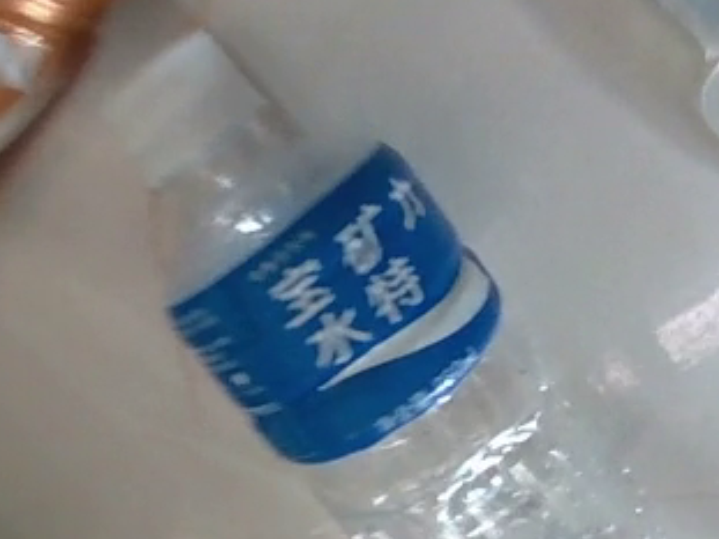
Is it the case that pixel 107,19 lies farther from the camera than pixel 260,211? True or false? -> true
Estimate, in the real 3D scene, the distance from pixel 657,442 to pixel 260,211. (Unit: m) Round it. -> Pixel 657,442 and pixel 260,211 sit about 0.13 m from each other.
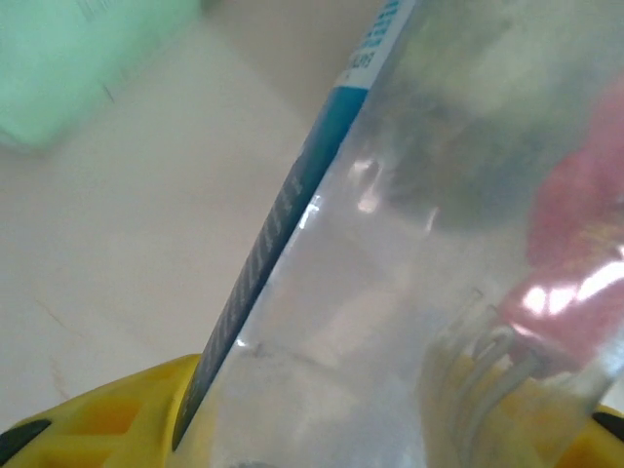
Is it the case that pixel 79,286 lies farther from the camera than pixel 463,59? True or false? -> false
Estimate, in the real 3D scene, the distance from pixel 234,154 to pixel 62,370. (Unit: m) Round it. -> Pixel 234,154 and pixel 62,370 sit about 0.22 m from each other.
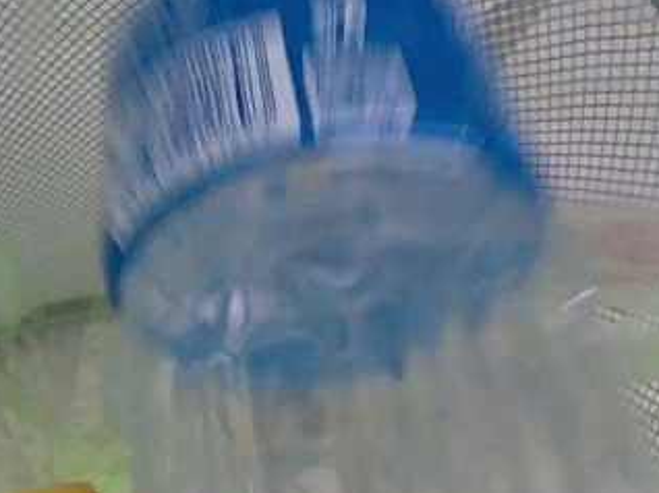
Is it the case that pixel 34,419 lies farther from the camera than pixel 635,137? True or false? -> true
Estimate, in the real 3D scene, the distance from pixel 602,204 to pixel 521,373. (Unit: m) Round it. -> Pixel 602,204 and pixel 521,373 sit about 0.07 m from each other.
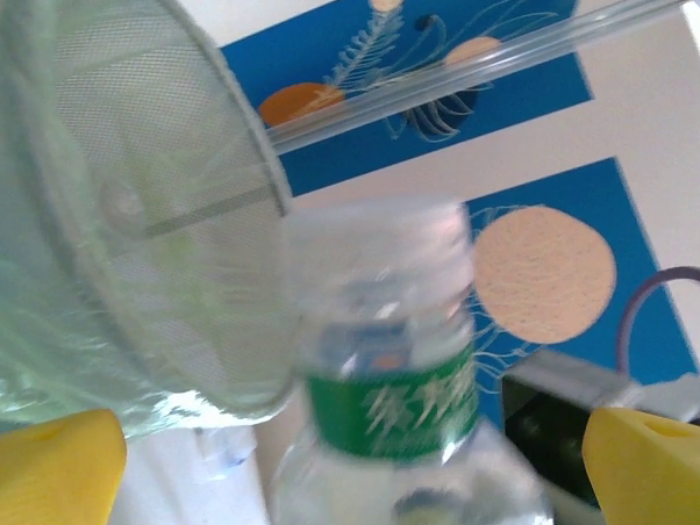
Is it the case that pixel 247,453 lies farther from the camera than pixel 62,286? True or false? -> true
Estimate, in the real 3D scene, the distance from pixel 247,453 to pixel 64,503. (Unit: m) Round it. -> Pixel 247,453 and pixel 64,503 sit about 0.71 m from each other.
